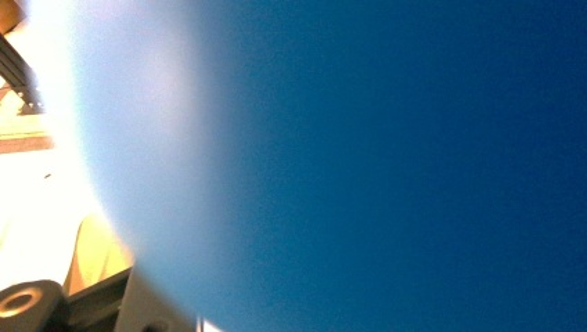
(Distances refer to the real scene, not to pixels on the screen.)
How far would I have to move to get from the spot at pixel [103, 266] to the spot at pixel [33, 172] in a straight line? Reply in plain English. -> Somewhere around 116.3cm.
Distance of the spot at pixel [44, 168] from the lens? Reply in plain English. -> It's roughly 118.2cm from the lens.
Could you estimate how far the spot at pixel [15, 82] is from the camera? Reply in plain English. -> I'd estimate 148.4cm.
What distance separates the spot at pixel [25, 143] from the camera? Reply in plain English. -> About 129.6cm from the camera.
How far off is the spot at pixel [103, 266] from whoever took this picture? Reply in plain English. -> Looks like 33.2cm.
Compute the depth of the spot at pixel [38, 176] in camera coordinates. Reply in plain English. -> I'd estimate 115.2cm.
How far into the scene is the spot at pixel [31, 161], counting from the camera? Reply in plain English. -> The depth is 121.9cm.
